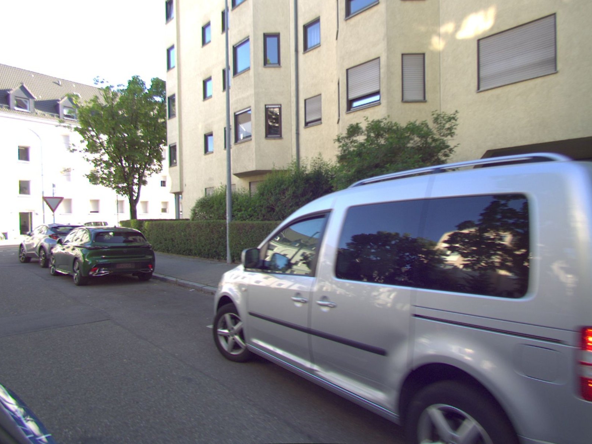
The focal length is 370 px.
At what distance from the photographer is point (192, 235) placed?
13.5 meters

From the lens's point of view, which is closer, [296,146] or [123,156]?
[296,146]

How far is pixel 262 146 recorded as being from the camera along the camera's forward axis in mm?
14326

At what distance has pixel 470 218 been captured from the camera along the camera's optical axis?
6.67 feet

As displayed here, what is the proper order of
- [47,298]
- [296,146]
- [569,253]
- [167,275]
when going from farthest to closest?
[296,146], [167,275], [47,298], [569,253]

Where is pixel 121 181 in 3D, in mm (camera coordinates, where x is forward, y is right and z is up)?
(23525, -10936, 2515)

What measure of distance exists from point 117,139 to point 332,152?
1449cm

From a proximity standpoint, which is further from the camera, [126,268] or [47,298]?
[126,268]

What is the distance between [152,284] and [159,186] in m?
36.7

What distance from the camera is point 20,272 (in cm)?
1214

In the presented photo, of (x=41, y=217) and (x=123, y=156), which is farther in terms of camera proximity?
(x=41, y=217)

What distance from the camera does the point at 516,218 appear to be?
1.80 meters

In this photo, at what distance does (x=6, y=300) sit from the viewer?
7438 mm

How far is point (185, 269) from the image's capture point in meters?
11.4

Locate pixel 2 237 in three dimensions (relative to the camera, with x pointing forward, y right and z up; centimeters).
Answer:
(3238, -2515, -131)

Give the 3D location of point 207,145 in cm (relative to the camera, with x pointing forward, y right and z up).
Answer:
(1922, -455, 387)

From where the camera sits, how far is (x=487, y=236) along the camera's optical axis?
191 cm

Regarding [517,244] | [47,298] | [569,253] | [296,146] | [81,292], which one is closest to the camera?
[569,253]

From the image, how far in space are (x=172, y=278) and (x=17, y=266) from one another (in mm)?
8201

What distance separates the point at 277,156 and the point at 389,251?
1226 cm

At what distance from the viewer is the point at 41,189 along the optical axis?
35.0m

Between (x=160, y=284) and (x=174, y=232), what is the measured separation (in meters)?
5.00

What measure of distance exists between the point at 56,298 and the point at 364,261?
673 centimetres
